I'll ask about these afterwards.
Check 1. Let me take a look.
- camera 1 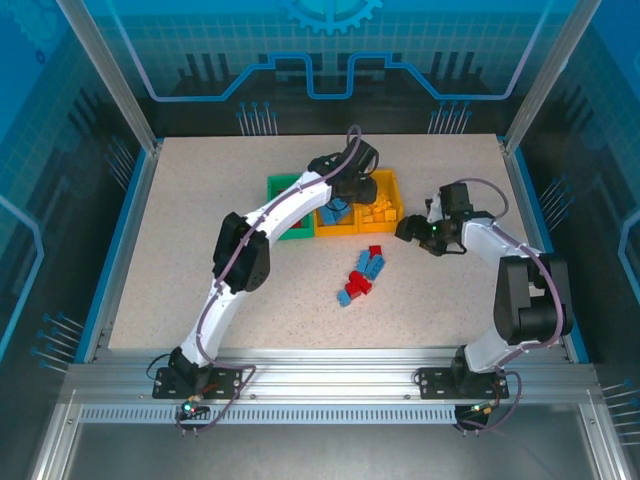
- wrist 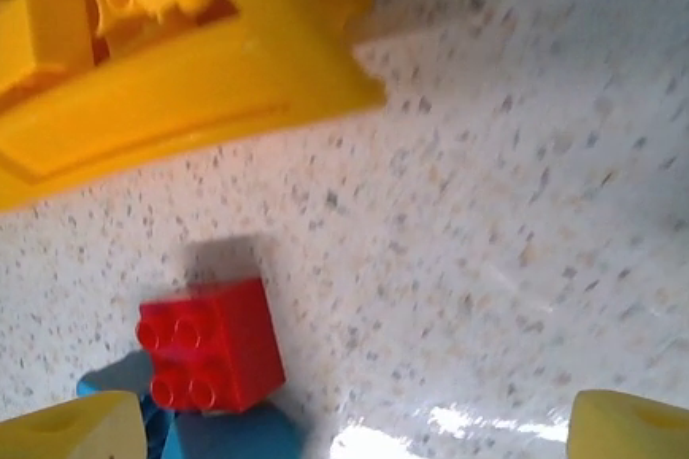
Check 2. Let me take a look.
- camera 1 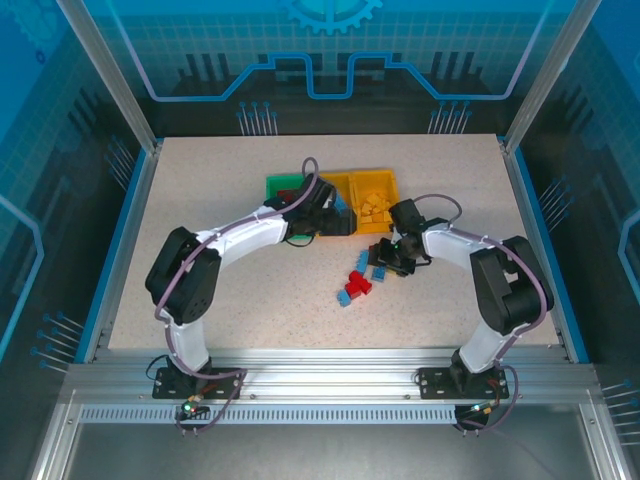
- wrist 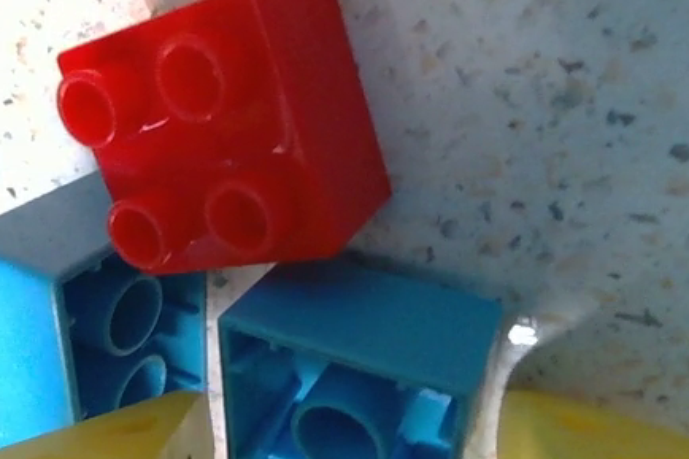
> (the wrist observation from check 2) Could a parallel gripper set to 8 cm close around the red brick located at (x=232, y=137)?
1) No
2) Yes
2) Yes
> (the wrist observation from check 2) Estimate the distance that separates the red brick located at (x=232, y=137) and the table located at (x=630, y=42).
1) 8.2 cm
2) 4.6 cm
2) 4.6 cm
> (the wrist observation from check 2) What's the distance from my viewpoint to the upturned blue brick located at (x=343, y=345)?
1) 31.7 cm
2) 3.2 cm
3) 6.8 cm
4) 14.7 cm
3) 6.8 cm
